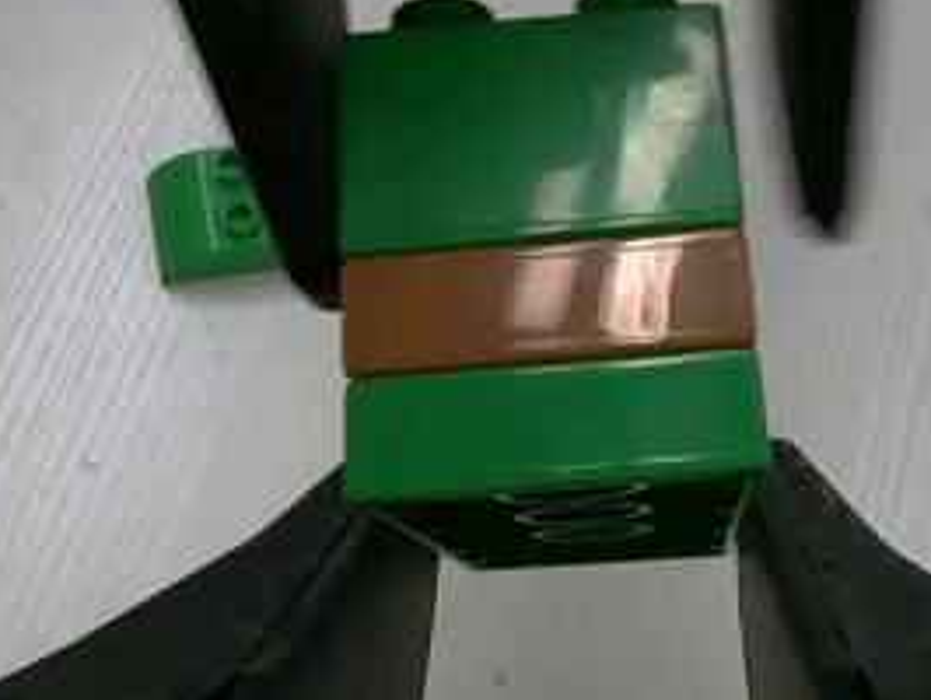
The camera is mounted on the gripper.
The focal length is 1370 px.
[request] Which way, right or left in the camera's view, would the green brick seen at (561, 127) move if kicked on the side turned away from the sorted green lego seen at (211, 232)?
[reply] left
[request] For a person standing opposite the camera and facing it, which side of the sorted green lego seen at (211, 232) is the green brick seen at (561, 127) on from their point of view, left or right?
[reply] left
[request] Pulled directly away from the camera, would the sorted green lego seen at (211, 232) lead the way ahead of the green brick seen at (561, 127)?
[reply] yes
